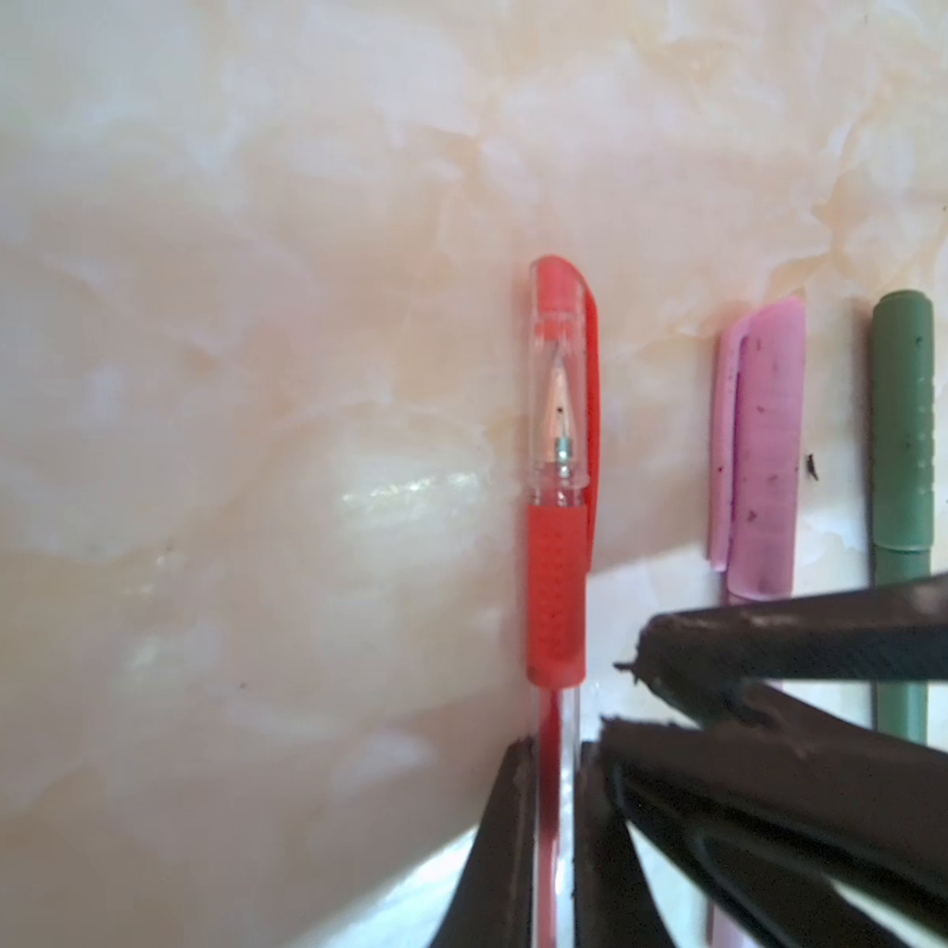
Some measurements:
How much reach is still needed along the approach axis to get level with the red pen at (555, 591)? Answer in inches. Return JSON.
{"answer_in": 0.5}
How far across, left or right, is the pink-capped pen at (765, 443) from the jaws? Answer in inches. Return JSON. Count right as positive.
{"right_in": 1.8}
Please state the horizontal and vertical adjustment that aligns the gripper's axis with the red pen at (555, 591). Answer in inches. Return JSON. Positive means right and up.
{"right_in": 0.1, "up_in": 1.1}
